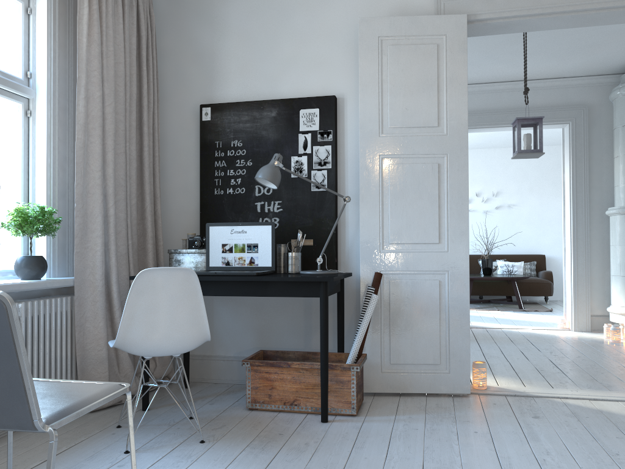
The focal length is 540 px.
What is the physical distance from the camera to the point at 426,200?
3.33 m

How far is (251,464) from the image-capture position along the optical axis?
2266 millimetres

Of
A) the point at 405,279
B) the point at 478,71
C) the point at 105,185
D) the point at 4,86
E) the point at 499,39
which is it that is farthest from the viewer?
the point at 478,71

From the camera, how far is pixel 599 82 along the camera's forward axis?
19.6 ft

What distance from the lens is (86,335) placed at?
9.93ft

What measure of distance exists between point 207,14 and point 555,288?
825 cm

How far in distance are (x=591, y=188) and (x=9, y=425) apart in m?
6.14

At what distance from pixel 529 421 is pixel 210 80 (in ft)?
9.60

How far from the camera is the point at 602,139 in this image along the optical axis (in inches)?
236

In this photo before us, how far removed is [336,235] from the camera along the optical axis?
3.52 metres

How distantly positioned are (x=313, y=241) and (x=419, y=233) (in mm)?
683

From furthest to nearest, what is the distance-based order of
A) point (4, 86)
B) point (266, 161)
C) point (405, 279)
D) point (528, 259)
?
point (528, 259) → point (266, 161) → point (405, 279) → point (4, 86)

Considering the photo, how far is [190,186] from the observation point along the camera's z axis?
3.79 metres

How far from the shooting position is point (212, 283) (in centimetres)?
297

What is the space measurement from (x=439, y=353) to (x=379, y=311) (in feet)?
1.45

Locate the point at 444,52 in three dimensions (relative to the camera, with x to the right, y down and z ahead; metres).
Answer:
(0.81, -1.18, 3.34)

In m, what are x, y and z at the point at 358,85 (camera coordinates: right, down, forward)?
(0.30, -1.04, 3.54)

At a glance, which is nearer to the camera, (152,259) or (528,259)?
(152,259)

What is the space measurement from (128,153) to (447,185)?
198 centimetres

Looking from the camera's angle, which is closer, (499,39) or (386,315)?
(386,315)

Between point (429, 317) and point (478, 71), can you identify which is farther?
point (478, 71)

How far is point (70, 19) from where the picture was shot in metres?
3.19

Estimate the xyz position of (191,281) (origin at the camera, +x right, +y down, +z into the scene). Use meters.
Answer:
(-0.55, 0.17, 2.48)
